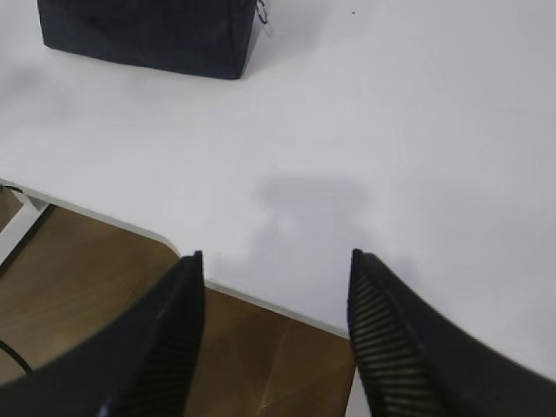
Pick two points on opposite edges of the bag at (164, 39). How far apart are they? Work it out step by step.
Actual size: about 23.9 cm
Edges: (43, 39), (248, 39)
Size in pixels = 248 - 43 = 205 px
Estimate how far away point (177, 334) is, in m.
0.09
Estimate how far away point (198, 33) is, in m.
0.45
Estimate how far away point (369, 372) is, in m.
0.10
